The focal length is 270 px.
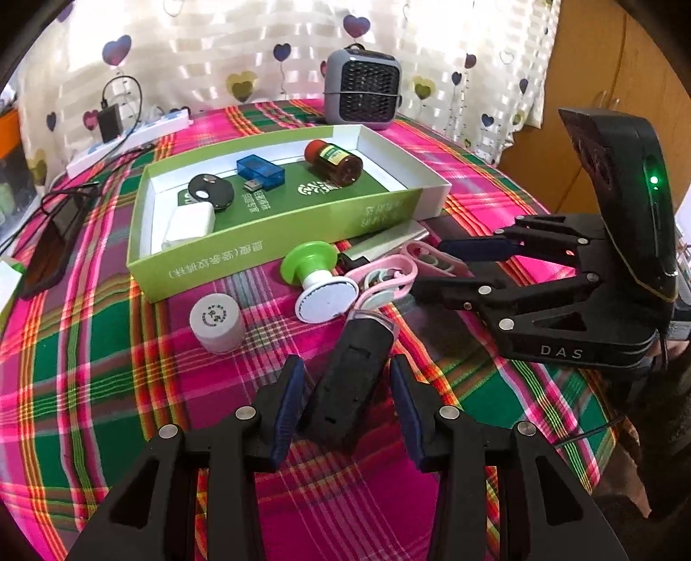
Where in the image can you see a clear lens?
[354, 371]

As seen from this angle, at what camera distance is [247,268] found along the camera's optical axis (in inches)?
6.23

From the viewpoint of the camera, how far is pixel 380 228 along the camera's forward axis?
197 mm

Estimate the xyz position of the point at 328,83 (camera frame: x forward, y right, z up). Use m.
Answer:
(0.286, -0.023, 0.292)

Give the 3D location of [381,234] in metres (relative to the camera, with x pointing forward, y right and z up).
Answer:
(0.185, 0.026, 0.042)

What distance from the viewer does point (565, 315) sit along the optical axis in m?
0.08

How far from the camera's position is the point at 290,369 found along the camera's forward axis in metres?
0.10

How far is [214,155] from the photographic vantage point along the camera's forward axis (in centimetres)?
21.1

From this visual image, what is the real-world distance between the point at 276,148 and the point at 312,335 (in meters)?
0.21

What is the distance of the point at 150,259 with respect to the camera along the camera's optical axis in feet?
0.37

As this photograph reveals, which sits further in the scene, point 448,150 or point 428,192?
point 448,150

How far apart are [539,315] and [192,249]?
172 millimetres

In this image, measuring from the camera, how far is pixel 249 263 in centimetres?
15.6

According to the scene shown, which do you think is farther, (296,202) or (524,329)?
(296,202)

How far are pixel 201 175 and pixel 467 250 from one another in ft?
0.72

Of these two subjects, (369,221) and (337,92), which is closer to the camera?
(369,221)

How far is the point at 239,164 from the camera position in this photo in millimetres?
218

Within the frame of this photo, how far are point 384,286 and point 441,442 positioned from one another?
92 mm
